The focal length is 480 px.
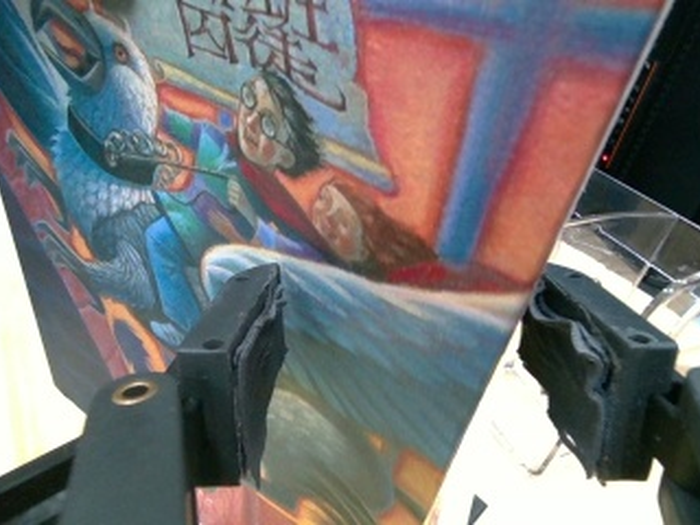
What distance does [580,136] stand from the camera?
5.9cm

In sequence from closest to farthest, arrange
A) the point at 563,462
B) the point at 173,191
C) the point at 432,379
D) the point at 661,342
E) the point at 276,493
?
the point at 661,342, the point at 432,379, the point at 173,191, the point at 276,493, the point at 563,462

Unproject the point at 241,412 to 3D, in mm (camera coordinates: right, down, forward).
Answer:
(-17, 23, 73)

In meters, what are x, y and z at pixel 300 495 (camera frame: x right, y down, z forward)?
(-0.016, 0.075, 0.152)

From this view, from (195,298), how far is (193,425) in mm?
67

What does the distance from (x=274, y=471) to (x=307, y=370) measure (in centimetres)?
6.4

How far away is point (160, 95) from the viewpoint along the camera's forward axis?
9.6cm

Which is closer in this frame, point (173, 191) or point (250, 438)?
point (250, 438)

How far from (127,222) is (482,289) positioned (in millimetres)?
101

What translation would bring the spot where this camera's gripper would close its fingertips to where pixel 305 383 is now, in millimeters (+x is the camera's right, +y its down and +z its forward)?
(-23, 22, 1)

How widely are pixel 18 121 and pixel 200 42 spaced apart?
8.9cm

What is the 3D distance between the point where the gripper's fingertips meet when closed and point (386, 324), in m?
0.024

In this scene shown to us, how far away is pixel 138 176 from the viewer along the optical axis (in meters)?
0.116

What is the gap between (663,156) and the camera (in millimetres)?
1655

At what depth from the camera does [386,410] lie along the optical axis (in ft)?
0.321

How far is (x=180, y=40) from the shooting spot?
87mm

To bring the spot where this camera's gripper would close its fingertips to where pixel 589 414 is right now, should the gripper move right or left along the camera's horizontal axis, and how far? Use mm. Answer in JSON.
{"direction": "right", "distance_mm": 26}

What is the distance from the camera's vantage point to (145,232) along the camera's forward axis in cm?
13.0

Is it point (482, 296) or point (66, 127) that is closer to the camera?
point (482, 296)

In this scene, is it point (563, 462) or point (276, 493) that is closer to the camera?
point (276, 493)

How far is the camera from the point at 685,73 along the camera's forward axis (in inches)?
62.78

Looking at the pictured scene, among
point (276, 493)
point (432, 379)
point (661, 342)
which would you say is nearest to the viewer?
point (661, 342)

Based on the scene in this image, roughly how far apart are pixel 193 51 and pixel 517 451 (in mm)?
284

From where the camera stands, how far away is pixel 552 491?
0.268m

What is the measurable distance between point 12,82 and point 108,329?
90 millimetres

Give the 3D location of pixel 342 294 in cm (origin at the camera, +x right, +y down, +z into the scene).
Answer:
(-0.1, 0.6, 9.2)

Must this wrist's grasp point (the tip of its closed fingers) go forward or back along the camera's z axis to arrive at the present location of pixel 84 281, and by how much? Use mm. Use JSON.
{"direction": "forward", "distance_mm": 62}
